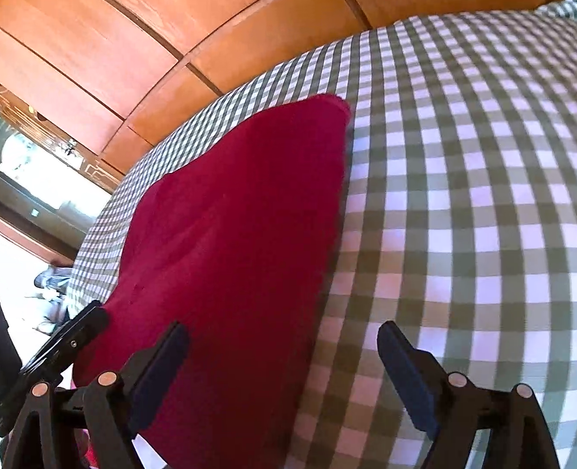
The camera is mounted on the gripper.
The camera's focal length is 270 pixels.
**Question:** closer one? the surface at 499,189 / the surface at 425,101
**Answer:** the surface at 499,189

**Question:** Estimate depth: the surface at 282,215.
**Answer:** about 164 mm

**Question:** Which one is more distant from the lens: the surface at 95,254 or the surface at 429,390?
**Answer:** the surface at 95,254

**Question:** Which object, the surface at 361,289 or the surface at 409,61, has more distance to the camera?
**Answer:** the surface at 409,61

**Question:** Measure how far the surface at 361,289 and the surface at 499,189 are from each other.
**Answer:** about 110 mm

